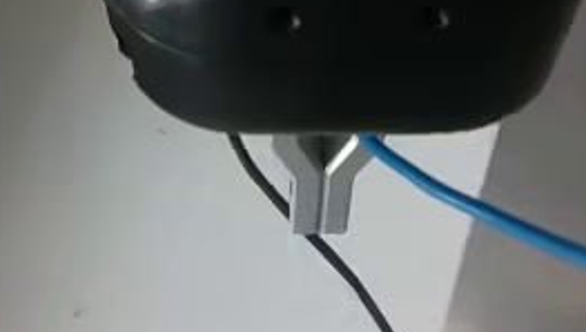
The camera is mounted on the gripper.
> Which is more close to camera, the surface at (70, 246) or the surface at (261, 255)?
surface at (261, 255)
> am i right that the surface at (203, 321) is further from camera than the surface at (484, 188)
yes
> From the camera, how far is the surface at (36, 243) (meters)? Digits only.
1.41
> What's the spatial distance between the surface at (79, 116) and the surface at (36, 243) (meters)? Digits only.
0.32
> How far away from the viewer does the surface at (79, 116) sit (meters)? Digits only.
1.56
> Depth estimate for the surface at (157, 157), please. Use meters. Digits only.
1.37
